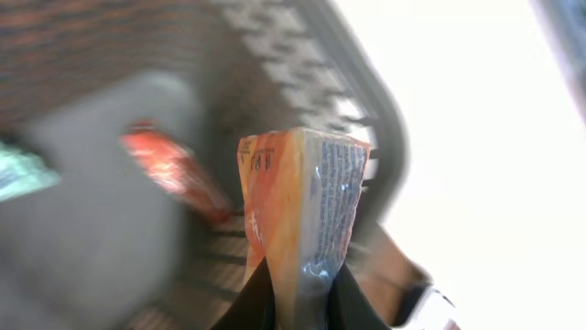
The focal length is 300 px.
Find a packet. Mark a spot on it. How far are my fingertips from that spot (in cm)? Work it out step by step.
Where the fingertips would meet: at (292, 270), depth ≈ 9.5 cm
Packet: at (299, 163), depth ≈ 6.7 cm
Forward = object depth - fingertip depth = 6.7 - 9.5 = -2.8 cm
Right of the fingertips ≈ 0.2 cm
Down from the fingertips ≈ -3.4 cm
Distance = sqrt(forward^2 + right^2 + down^2) = sqrt((-2.8)^2 + 0.2^2 + (-3.4)^2) = 4.4 cm
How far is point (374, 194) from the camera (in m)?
0.277
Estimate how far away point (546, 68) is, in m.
0.342
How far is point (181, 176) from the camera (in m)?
0.379
